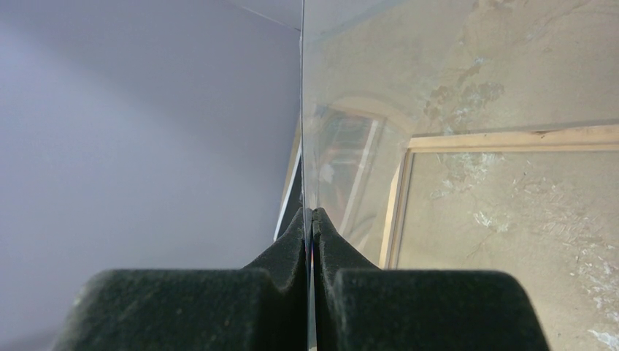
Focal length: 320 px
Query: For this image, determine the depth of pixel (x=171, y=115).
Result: Somewhere near 79.6 centimeters.
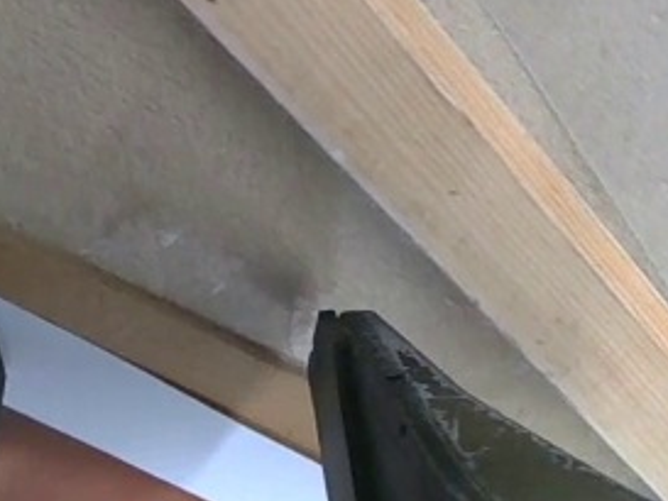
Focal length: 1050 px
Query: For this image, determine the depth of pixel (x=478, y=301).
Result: Somewhere near 14.2 centimeters.
